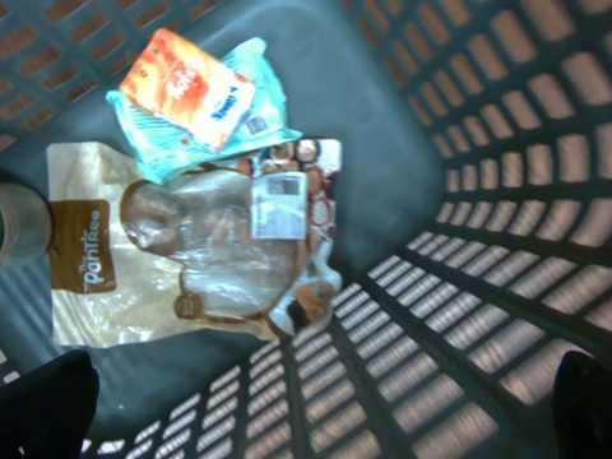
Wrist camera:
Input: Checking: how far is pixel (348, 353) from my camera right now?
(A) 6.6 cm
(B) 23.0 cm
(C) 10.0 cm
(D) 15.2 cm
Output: B
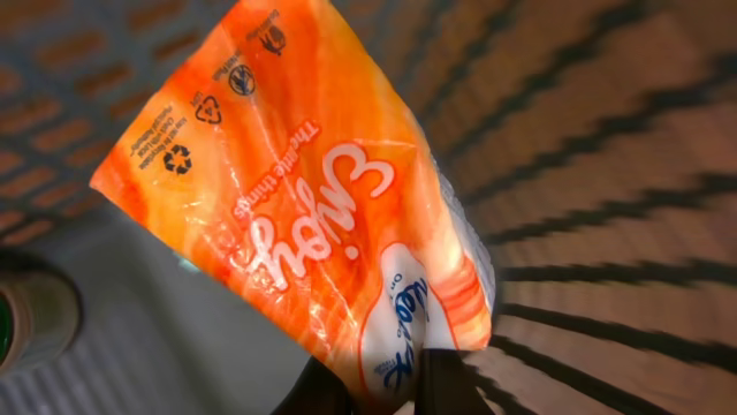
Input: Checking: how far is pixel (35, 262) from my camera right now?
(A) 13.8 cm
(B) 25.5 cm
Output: B
